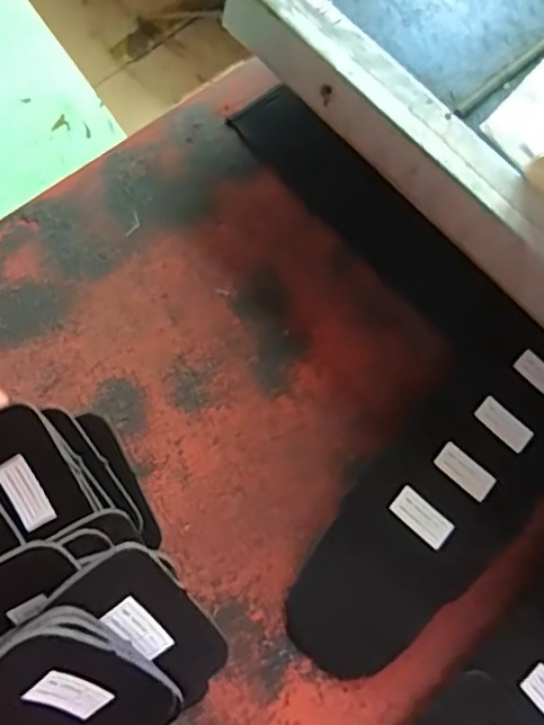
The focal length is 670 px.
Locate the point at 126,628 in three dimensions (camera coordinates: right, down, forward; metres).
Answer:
(-0.072, 0.125, 0.326)

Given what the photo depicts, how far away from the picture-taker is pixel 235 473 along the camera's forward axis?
1.564 ft

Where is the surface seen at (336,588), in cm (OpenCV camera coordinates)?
(3.7, 14.4, 46.6)

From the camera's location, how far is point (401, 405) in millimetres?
506

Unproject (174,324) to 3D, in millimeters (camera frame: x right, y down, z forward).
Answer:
(-76, -31, 496)

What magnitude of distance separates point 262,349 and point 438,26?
257mm

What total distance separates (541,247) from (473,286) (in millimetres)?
206

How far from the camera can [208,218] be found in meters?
0.518

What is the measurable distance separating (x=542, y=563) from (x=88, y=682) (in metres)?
0.318

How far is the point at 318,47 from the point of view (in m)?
0.439

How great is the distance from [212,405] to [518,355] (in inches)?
9.23

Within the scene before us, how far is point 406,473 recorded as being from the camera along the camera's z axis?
48.6 cm

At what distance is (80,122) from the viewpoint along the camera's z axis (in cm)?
60.6

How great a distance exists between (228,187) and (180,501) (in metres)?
0.249

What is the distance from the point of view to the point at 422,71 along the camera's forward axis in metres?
0.448

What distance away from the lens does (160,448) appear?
47.0 cm

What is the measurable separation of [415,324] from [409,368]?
38mm

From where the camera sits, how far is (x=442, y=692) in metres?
0.460
